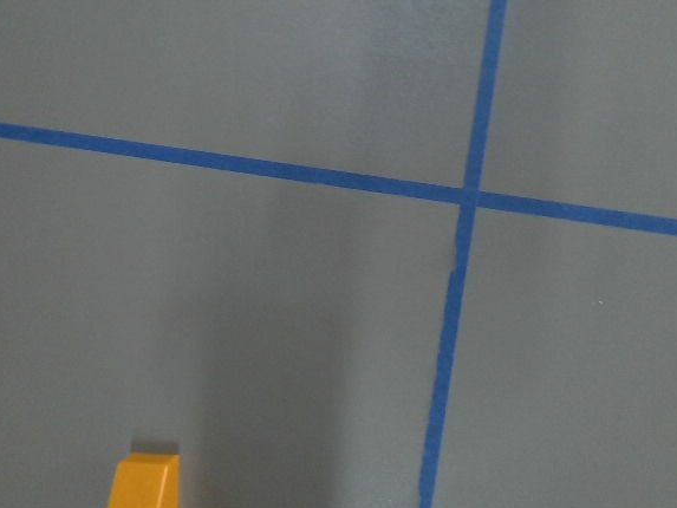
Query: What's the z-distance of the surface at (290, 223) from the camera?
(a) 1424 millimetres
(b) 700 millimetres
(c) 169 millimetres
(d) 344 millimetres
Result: d
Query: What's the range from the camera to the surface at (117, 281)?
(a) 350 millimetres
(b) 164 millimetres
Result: a
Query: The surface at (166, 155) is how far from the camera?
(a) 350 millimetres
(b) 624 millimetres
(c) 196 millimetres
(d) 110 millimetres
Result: a
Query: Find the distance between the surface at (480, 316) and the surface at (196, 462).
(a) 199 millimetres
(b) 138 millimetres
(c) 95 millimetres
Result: a
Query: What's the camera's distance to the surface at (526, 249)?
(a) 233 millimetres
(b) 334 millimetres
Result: b
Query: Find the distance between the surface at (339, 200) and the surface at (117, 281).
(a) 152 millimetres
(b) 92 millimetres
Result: a
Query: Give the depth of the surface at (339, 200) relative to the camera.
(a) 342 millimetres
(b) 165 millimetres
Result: a
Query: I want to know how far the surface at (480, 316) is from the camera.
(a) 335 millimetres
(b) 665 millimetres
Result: a
